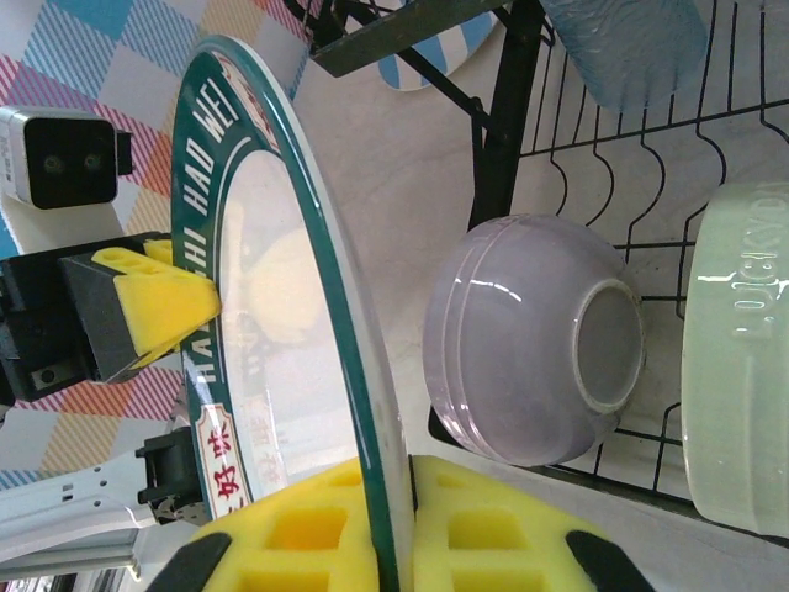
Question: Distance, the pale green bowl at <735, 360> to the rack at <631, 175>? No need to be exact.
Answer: 23 centimetres

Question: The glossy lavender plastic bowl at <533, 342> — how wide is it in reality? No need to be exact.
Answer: 13 centimetres

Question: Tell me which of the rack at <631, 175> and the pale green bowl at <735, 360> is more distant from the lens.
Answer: the rack

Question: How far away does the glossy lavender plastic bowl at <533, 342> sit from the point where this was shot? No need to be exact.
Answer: 24 centimetres

